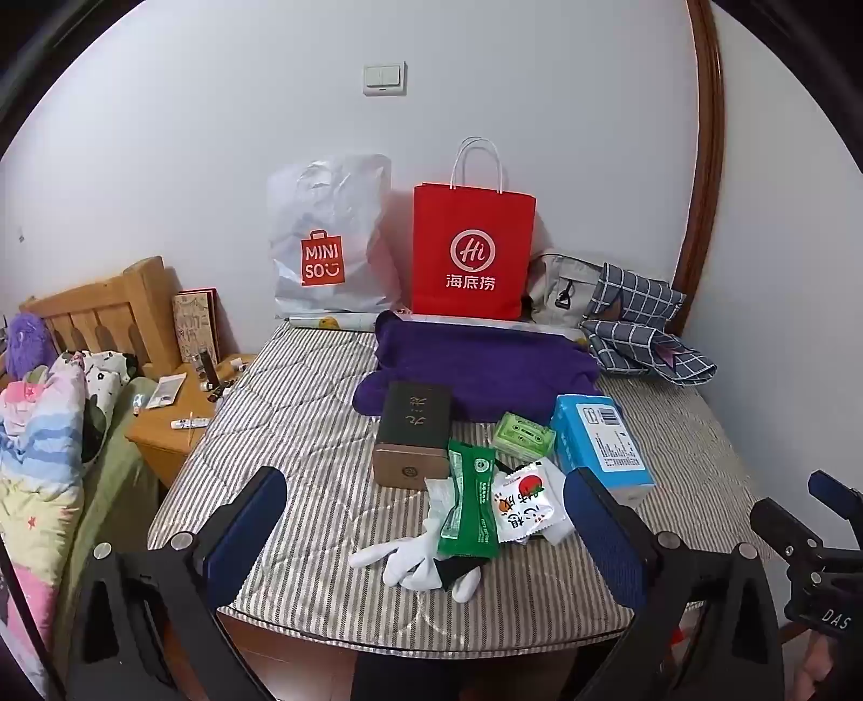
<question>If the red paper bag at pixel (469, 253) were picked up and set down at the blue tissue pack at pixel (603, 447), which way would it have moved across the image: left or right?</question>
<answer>right</answer>
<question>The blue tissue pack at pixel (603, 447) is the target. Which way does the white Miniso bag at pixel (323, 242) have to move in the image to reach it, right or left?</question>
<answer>right</answer>
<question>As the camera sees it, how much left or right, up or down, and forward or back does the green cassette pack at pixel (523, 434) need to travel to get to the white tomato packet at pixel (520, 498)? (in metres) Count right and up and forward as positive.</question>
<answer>[-0.037, -0.037, -0.125]</answer>
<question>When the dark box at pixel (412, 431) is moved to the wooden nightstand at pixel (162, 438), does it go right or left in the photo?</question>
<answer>left</answer>
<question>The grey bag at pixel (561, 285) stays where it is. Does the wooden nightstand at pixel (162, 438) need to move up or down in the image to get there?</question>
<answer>up</answer>
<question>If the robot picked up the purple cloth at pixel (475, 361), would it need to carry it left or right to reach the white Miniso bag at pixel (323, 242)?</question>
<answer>left</answer>
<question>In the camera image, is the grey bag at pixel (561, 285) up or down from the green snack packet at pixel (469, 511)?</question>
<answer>up</answer>
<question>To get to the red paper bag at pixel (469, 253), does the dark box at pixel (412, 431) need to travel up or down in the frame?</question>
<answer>up</answer>
